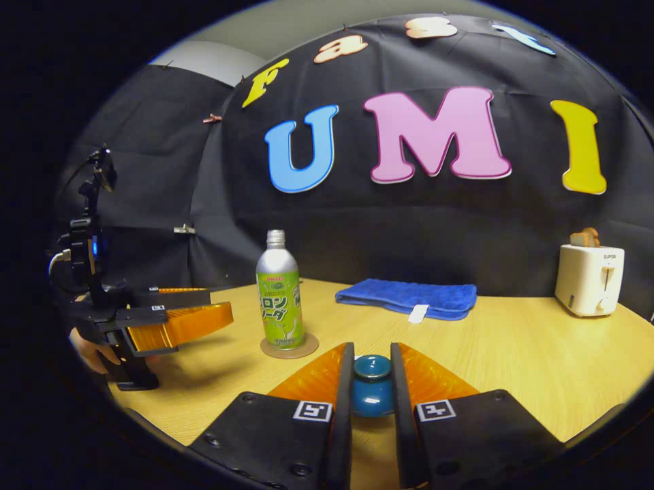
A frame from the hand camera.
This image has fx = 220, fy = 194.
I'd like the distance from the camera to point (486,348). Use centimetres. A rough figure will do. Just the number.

24

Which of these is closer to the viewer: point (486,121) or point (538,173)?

point (538,173)

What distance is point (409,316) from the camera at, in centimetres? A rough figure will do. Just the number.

43

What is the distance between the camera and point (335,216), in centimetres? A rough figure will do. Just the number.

73

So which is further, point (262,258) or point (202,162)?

point (202,162)

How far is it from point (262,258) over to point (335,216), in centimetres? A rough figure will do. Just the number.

46

